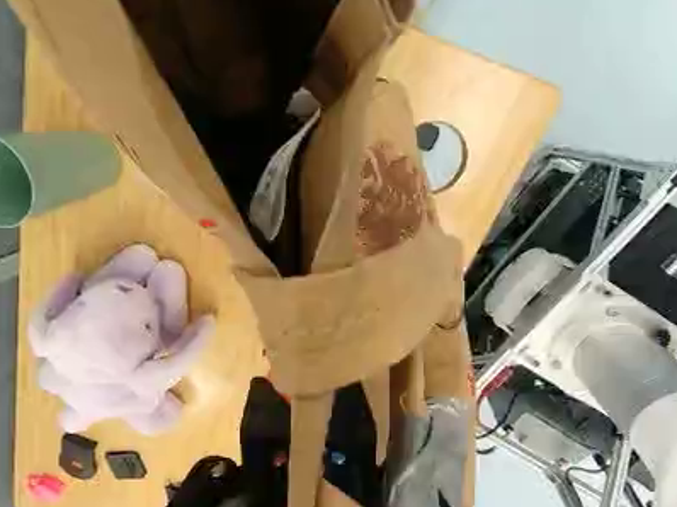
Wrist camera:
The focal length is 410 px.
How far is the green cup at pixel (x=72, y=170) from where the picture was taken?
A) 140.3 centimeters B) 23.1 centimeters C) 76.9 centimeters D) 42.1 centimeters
D) 42.1 centimeters
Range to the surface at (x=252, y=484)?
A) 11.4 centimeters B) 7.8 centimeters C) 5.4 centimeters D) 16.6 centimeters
A) 11.4 centimeters
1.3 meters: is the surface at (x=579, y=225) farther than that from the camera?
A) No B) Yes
A) No
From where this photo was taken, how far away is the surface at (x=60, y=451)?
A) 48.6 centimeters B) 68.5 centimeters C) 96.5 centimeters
B) 68.5 centimeters
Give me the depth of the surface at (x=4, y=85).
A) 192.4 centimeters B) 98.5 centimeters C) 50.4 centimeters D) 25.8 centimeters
C) 50.4 centimeters
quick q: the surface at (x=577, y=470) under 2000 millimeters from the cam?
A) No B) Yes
B) Yes
